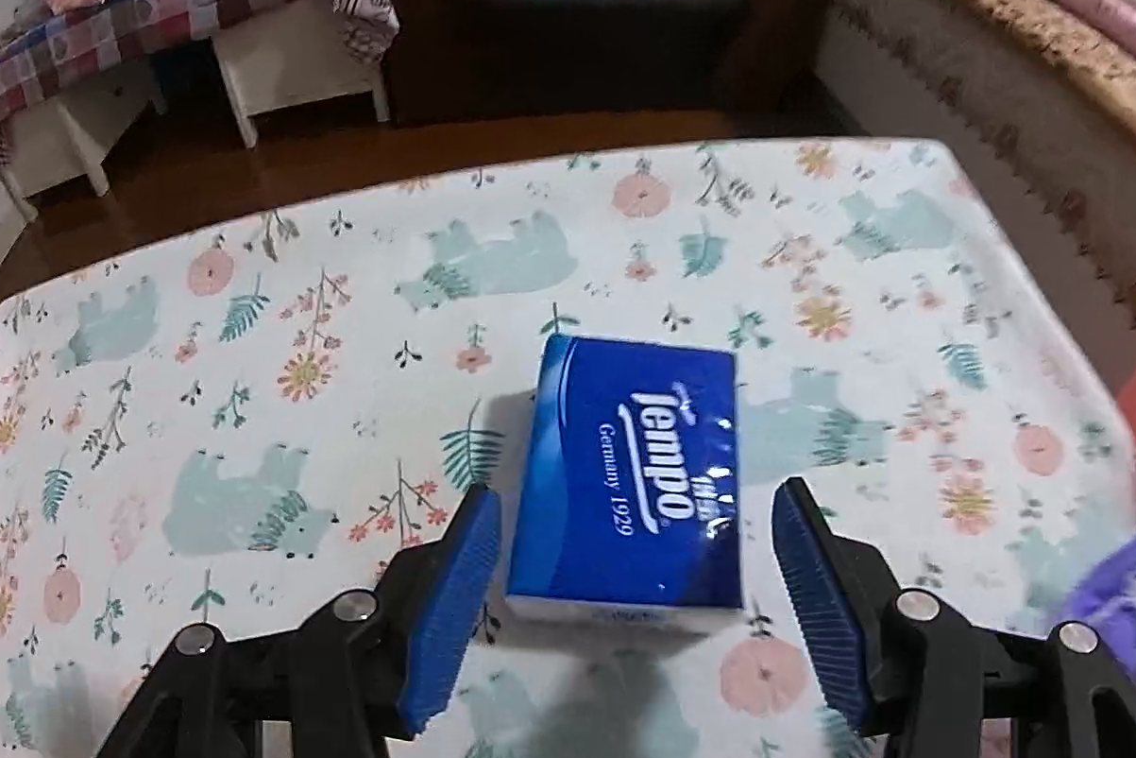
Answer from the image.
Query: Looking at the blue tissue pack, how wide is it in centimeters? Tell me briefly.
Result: Around 5.0 centimeters across.
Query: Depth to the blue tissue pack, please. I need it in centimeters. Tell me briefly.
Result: Somewhere near 12.4 centimeters.
